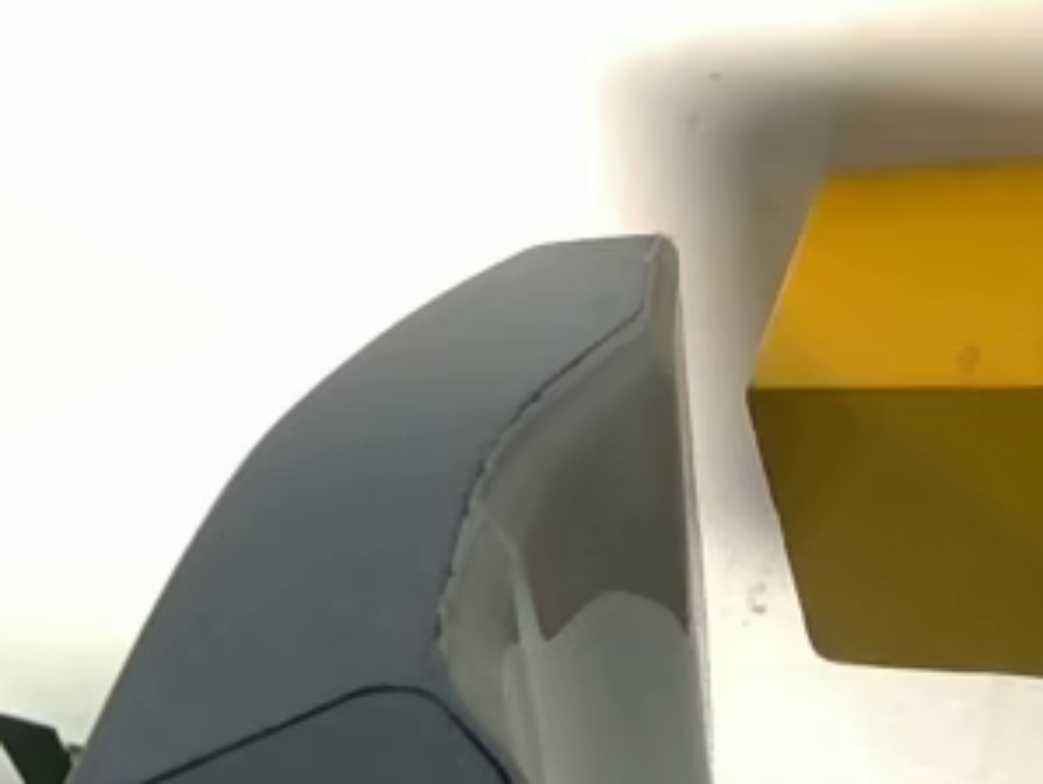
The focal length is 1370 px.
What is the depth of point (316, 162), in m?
0.182
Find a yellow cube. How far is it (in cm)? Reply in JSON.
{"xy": [985, 414], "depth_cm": 11.9}
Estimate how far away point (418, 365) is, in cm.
10.0
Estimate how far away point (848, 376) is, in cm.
12.3
